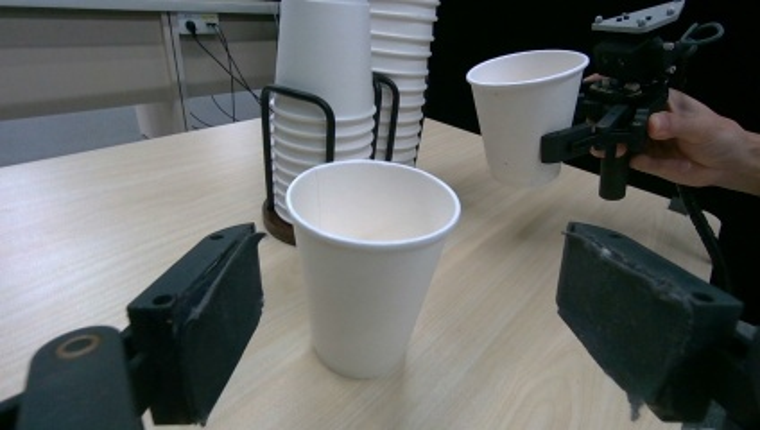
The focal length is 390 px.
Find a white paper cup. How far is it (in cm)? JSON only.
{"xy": [373, 260], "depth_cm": 16.8}
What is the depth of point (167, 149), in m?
0.463
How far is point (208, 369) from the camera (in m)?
0.072
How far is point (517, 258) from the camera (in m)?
0.343
